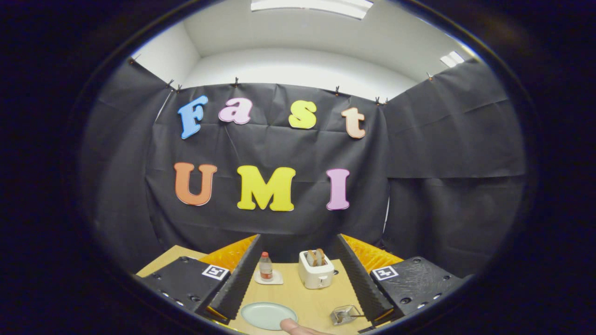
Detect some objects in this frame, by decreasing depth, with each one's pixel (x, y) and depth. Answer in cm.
1. orange letter: [352, 116]; 105.0 cm
2. black curtain: [348, 132]; 101.8 cm
3. yellow letter: [303, 117]; 98.0 cm
4. purple letter: [338, 177]; 94.4 cm
5. purple letter: [238, 110]; 89.4 cm
6. yellow letter: [278, 186]; 87.5 cm
7. blue letter: [193, 110]; 82.3 cm
8. orange letter: [183, 170]; 75.2 cm
9. white coaster: [277, 278]; 54.7 cm
10. plastic drink bottle: [265, 264]; 49.6 cm
11. white toaster: [320, 277]; 44.7 cm

